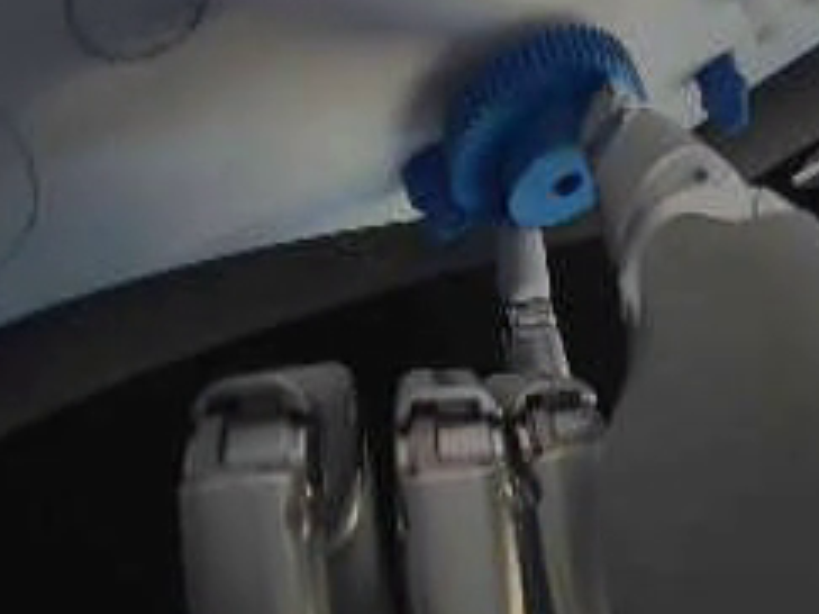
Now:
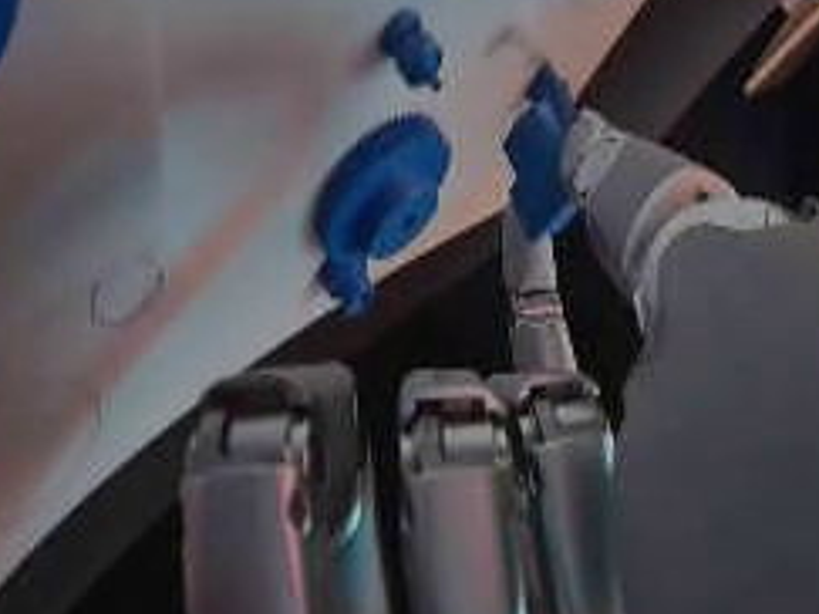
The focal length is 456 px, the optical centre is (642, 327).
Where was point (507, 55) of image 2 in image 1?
[725, 7]
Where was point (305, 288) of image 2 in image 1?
[387, 171]
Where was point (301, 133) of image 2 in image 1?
out of view
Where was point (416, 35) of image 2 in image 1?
out of view
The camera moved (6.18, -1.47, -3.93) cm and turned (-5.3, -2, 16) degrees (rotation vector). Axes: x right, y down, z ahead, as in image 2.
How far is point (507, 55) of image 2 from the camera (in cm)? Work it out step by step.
Same point in image 1: (725, 7)
Lens distortion: too large to triangulate
Depth ≈ 17.6 cm
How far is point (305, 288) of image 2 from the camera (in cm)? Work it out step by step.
Same point in image 1: (387, 171)
Lens distortion: too large to triangulate
Depth ≈ 16.9 cm
